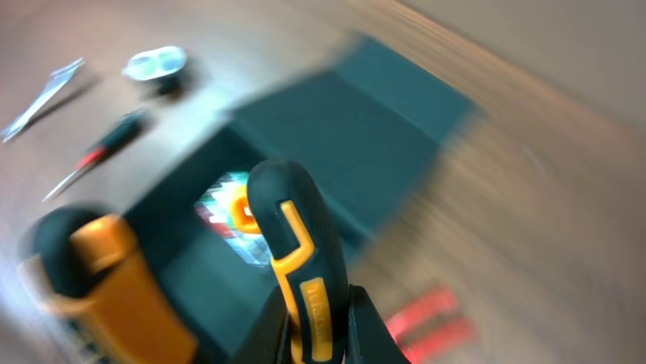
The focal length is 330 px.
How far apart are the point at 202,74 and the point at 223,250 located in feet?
0.815

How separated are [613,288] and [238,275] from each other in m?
0.402

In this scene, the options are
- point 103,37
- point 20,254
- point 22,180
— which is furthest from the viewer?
point 103,37

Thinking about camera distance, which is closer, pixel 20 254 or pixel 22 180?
pixel 20 254

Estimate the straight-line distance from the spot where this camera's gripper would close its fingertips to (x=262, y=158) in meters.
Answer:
0.249

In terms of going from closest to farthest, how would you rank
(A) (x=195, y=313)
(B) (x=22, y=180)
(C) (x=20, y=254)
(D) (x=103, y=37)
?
(A) (x=195, y=313) < (C) (x=20, y=254) < (B) (x=22, y=180) < (D) (x=103, y=37)

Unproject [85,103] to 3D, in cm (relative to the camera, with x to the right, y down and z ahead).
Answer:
(-32.3, -10.6, 44.7)

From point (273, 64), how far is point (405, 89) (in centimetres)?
18.5

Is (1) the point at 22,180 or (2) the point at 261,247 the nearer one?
(2) the point at 261,247

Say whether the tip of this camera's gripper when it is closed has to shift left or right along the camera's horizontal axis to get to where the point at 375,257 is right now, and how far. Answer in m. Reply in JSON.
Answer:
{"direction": "right", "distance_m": 0.063}

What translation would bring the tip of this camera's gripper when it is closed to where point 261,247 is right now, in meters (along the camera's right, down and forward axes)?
(-0.065, 0.040, 0.275)

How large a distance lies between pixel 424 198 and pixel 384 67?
189mm

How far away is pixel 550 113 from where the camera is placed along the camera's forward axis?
0.414 metres

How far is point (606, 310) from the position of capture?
1.110 feet

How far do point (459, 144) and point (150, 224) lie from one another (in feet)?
1.235

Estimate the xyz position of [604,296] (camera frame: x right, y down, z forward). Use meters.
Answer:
(0.300, 0.122, 0.343)

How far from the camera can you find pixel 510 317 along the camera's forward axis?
340 millimetres

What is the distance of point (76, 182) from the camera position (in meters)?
0.409

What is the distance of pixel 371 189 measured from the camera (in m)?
0.331

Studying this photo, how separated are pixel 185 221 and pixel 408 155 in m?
0.272

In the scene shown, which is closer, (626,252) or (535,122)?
(626,252)

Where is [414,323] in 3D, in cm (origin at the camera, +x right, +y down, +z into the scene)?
(9.9, 14.9, 34.2)

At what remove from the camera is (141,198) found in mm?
328

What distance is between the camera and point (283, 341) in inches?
2.75

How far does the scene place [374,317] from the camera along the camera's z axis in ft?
0.236

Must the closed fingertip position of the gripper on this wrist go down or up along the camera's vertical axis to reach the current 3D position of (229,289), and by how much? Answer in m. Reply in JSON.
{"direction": "down", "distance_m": 0.084}

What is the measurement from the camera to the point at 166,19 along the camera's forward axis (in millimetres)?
490
